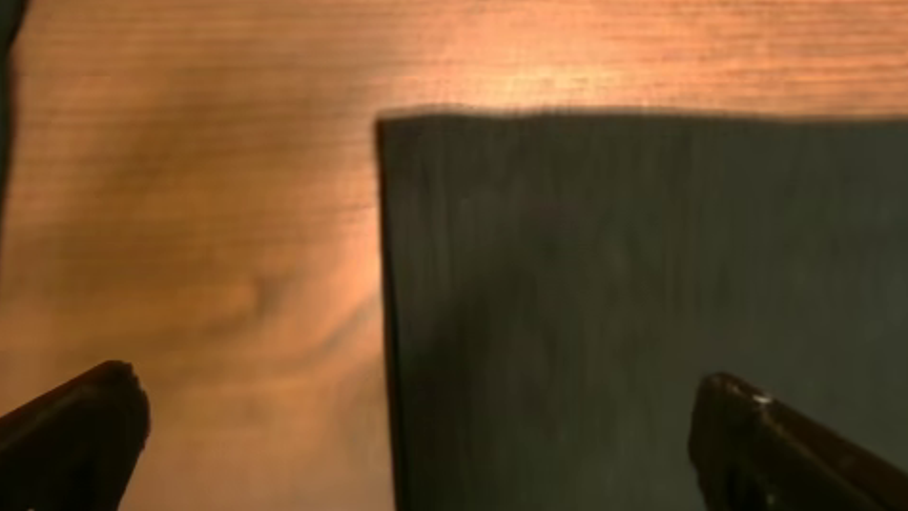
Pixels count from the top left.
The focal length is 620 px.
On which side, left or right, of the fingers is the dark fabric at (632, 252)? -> right
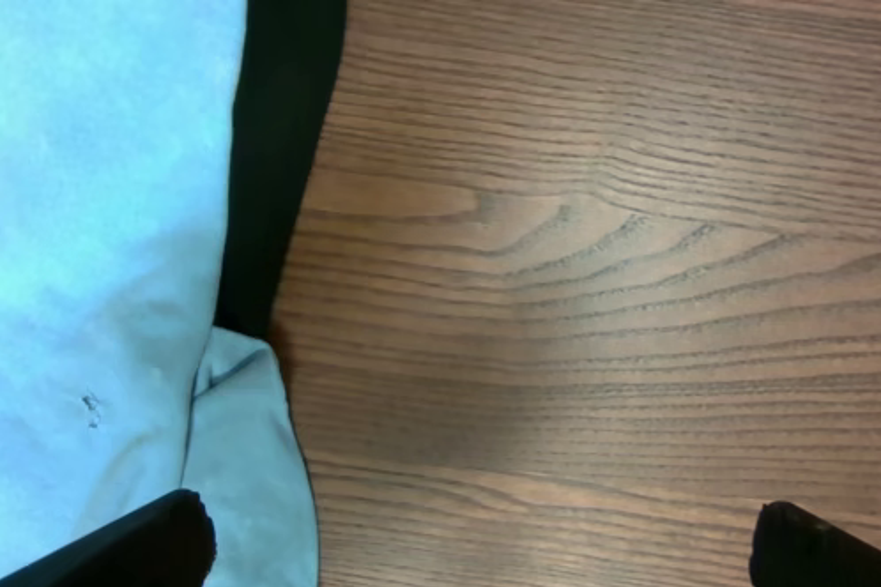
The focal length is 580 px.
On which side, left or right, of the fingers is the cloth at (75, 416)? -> left
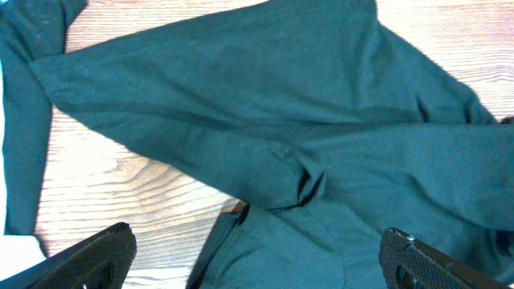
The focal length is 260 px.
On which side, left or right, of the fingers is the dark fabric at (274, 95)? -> right
